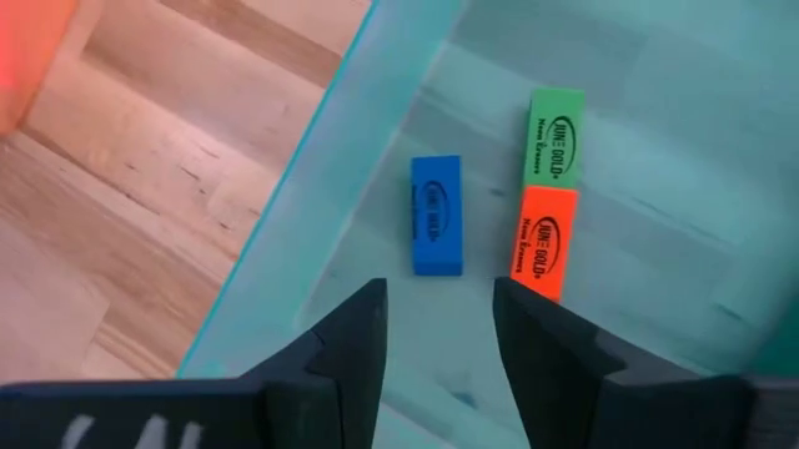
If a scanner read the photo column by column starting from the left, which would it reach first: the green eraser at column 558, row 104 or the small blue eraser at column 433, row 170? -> the small blue eraser
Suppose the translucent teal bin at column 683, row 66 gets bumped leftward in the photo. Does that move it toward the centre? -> yes
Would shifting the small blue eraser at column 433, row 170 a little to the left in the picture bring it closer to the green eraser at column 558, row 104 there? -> no
